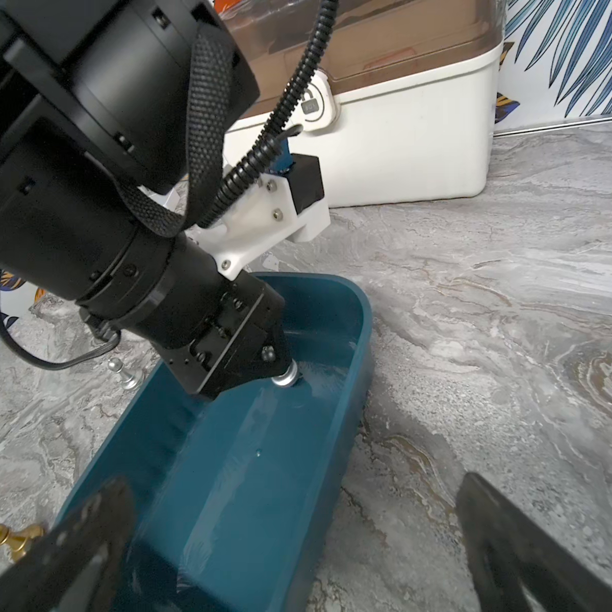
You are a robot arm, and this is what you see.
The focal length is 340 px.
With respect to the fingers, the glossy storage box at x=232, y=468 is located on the left.
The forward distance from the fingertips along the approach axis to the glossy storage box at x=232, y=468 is 12 centimeters.
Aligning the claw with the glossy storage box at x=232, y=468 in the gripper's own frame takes 5 centimeters left and 14 centimeters down.
